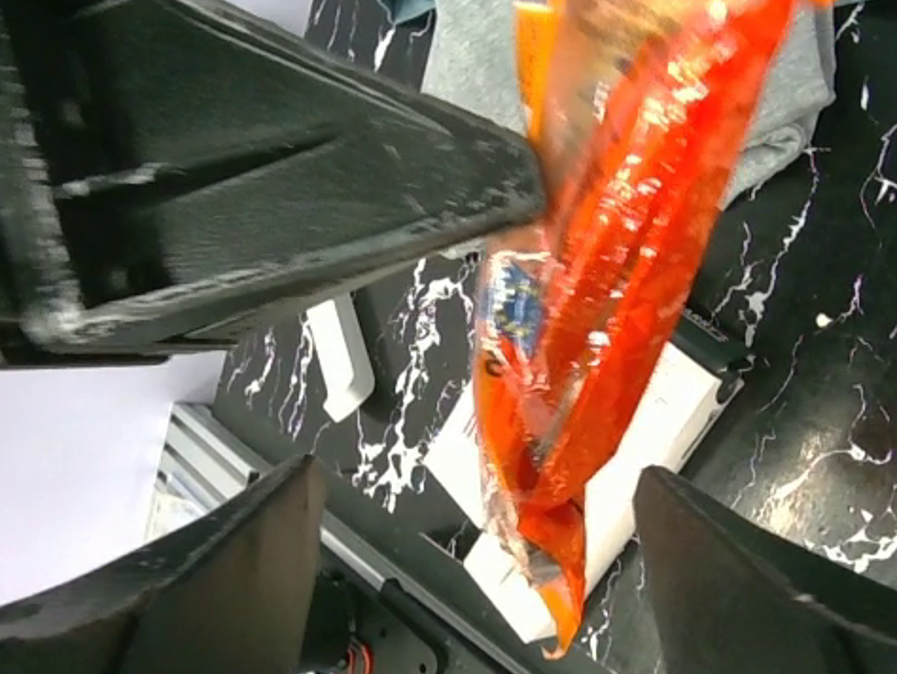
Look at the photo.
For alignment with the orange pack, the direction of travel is right.
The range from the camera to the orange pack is 9.9 centimeters.
